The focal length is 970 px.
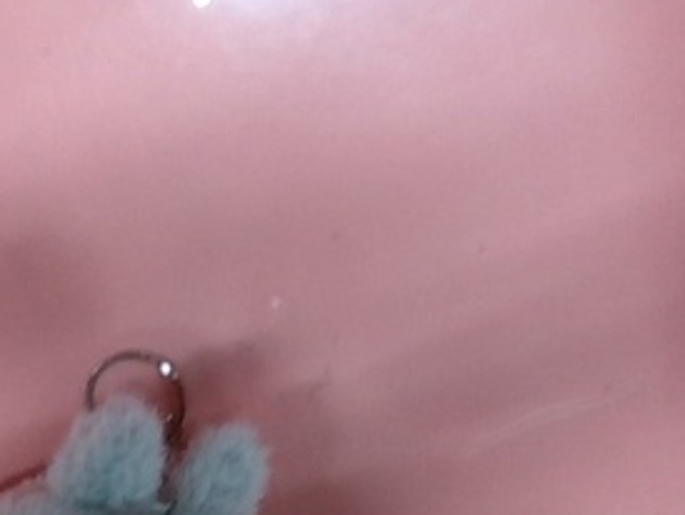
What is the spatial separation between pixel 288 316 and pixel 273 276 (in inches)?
0.40

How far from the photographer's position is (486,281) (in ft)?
0.73

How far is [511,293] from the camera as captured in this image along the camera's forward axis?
224mm

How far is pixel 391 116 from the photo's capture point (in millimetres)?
214

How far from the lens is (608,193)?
220 mm

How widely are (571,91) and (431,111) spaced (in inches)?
1.17

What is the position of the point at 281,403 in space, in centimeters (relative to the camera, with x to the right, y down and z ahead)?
(-1.5, 3.5, 22.8)

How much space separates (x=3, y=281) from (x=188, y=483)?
2.56 inches

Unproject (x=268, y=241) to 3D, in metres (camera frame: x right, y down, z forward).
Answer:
(-0.017, -0.003, 0.219)

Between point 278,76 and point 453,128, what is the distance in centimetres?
3.9

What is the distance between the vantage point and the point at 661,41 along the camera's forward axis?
8.36 inches

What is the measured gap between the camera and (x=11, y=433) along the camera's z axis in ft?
0.75

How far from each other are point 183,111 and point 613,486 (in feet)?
0.44

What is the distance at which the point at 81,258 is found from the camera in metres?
0.22

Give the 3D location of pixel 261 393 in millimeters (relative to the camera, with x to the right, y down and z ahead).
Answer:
(-19, 32, 228)

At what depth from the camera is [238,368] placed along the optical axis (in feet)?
0.74

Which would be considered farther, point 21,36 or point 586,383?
point 586,383

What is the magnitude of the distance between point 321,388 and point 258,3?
87 millimetres

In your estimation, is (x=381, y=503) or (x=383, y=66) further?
(x=381, y=503)

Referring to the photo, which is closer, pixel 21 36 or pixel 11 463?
pixel 21 36

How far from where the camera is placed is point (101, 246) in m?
0.22
